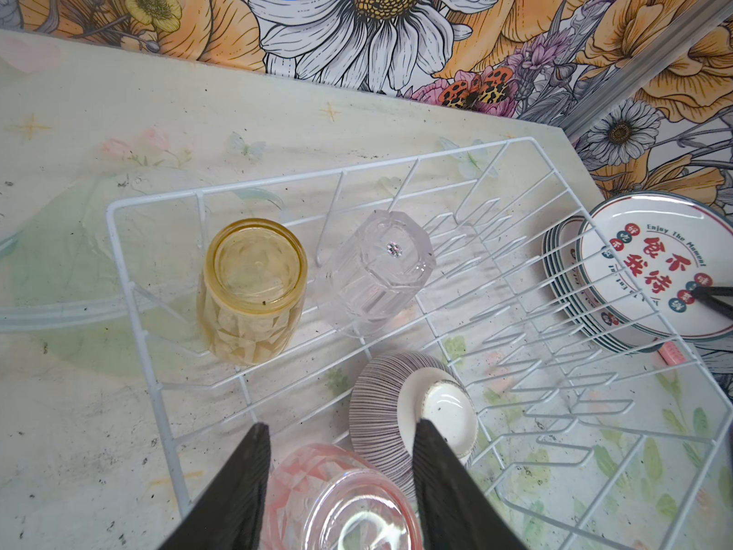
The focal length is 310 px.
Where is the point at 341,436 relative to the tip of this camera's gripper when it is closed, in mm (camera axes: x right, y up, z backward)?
(-14, -77, -163)

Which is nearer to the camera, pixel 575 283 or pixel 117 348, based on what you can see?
pixel 117 348

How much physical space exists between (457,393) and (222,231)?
0.203 meters

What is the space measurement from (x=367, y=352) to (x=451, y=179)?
0.307 m

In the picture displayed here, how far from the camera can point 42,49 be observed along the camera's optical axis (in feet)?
0.965

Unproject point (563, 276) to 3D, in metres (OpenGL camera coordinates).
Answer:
(0.261, -0.001, -0.435)

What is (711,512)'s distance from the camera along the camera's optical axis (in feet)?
1.416

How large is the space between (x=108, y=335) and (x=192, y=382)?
7.3 centimetres

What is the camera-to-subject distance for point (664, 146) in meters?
0.636

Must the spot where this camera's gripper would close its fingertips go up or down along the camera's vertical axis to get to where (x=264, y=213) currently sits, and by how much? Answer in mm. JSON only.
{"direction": "up", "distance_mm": 111}

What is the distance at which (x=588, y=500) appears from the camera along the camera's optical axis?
361mm

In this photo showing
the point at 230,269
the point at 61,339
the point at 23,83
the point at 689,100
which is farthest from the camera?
the point at 689,100

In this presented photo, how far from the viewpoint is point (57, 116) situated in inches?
10.85

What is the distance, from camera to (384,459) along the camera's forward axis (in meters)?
0.233

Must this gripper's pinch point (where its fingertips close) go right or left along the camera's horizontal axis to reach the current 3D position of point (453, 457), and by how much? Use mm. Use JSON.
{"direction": "right", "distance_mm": 30}

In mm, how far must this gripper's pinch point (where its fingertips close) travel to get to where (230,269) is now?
124

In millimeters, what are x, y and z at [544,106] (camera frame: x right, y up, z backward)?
(384, 344, -693)

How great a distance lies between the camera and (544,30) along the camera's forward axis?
20.46 inches

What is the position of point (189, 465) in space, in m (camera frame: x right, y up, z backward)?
(-0.132, -0.132, -0.224)

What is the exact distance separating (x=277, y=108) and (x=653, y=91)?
73.4cm

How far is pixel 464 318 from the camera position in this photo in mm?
389

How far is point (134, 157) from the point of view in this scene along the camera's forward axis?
29.2 cm

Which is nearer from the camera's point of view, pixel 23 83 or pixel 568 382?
pixel 23 83

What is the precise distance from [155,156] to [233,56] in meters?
0.201

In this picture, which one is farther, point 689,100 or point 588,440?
point 689,100

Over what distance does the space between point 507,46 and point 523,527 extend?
2.052 ft

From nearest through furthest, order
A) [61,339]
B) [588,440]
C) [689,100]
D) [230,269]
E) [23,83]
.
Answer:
1. [230,269]
2. [61,339]
3. [23,83]
4. [588,440]
5. [689,100]
